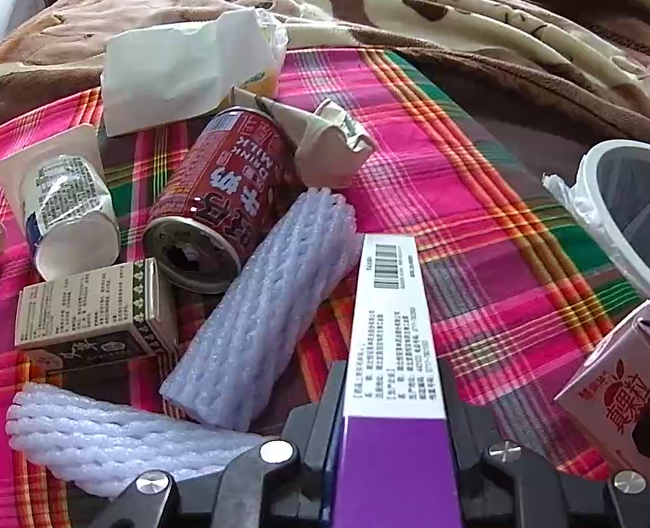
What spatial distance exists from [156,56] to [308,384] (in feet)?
0.806

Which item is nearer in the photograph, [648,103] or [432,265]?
[432,265]

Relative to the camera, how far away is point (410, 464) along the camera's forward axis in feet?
0.239

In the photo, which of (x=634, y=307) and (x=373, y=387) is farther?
(x=634, y=307)

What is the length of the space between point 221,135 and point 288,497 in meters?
0.166

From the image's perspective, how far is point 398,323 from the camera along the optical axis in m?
0.116

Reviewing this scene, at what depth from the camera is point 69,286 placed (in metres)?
0.153

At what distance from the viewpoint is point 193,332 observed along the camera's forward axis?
0.178 m

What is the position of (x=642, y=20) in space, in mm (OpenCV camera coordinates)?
(820, -673, 724)

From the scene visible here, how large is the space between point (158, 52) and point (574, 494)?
325mm

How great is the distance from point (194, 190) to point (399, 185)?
0.128 m

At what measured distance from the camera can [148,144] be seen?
273mm

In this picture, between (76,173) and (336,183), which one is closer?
(76,173)

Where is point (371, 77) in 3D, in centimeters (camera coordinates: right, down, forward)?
(3.7, -16.6, 34.1)

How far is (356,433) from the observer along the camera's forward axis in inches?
3.20

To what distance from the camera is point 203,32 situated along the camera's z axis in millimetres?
266

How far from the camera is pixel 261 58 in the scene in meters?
0.238

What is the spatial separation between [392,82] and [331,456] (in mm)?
327

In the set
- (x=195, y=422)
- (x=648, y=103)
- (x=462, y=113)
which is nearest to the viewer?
(x=195, y=422)

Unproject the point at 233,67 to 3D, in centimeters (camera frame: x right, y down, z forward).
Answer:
(-6.4, -12.9, 25.0)

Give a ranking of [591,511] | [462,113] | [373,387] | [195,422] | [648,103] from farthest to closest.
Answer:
[648,103], [462,113], [195,422], [373,387], [591,511]

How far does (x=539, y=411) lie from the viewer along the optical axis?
15.2 cm

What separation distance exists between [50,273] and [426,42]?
1.772ft
